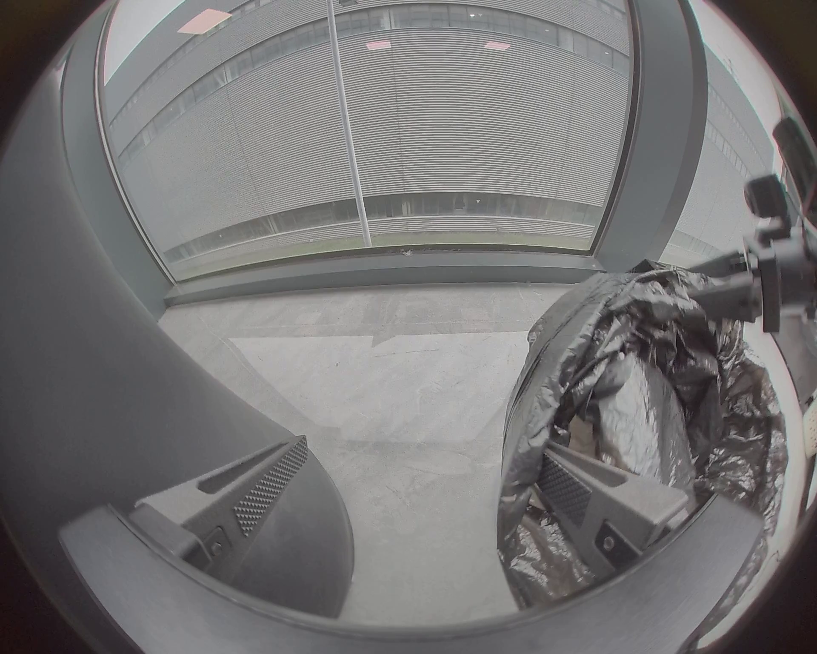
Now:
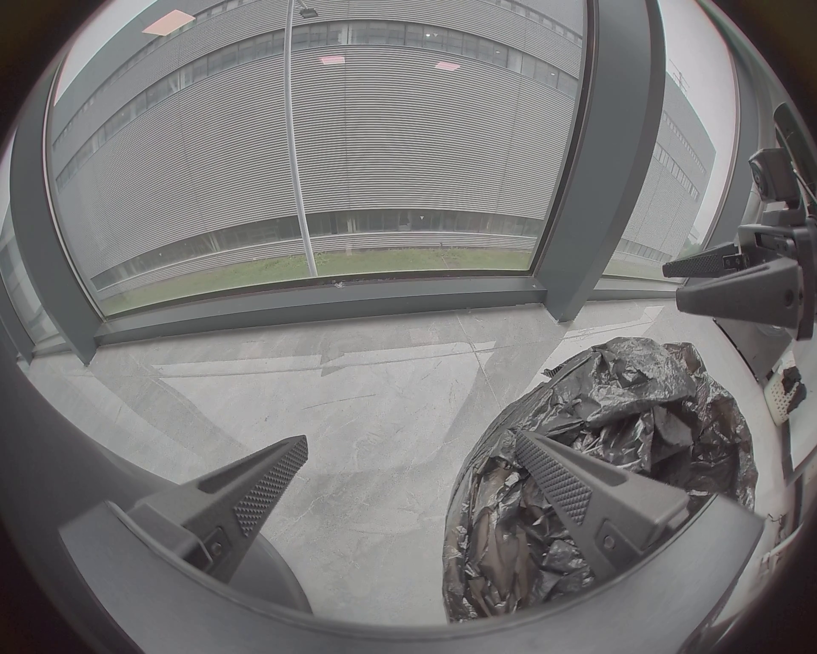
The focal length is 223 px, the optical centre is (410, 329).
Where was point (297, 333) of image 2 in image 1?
[367, 294]
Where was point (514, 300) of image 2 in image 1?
[572, 279]
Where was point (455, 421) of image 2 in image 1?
[512, 380]
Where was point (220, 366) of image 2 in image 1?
[294, 320]
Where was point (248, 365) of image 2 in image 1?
[321, 319]
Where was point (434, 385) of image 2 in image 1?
[494, 346]
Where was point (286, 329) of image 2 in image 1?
[357, 291]
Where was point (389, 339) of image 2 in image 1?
[452, 304]
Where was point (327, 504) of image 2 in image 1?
[387, 441]
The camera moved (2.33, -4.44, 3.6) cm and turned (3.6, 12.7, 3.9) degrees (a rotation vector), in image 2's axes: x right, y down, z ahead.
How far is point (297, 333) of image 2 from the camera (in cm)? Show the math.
Same point in image 1: (367, 294)
Lens distortion: small
Without the rotation = (367, 294) rotated by (-3.6, -12.7, -3.9) degrees = (311, 311)
Parallax in y = 311 - 333 = -22 px
Pixels from centre = 311 - 329 = -18 px
Depth = (focal length × move down - pixels from centre × move ahead) / parallax = (223 × (-4.44) - (-18) × 3.6) / (-22) = (-990.12 - (-64.8)) / (-22) = -925.32 / (-22) = 42.1 cm
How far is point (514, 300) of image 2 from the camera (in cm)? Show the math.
Same point in image 1: (572, 279)
Lens distortion: too large to triangulate
Estimated depth ≈ 51.1 cm
